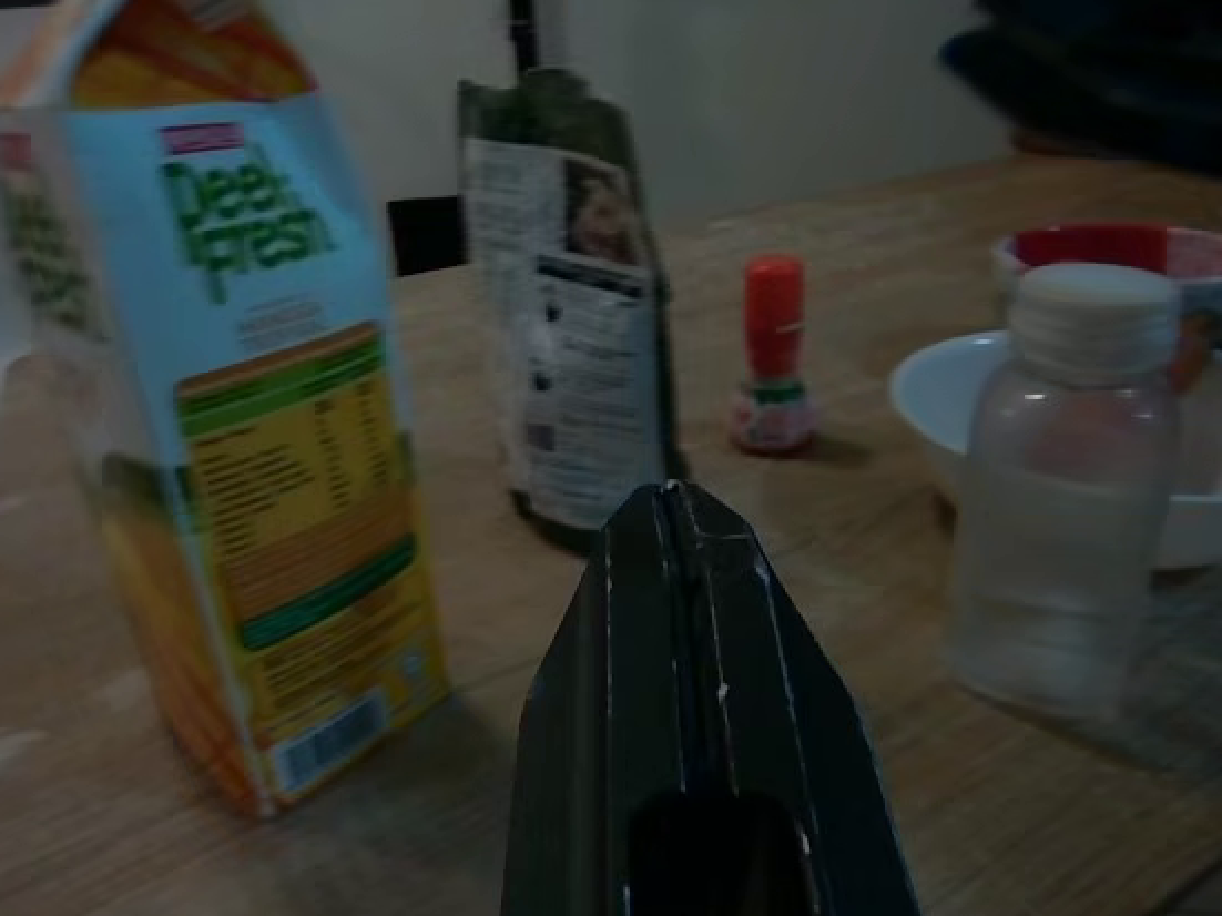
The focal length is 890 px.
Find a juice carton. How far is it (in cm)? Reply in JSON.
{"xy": [202, 253], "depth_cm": 18.1}
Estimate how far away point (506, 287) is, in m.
0.336
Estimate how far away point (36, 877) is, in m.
0.227
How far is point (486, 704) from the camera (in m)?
0.279
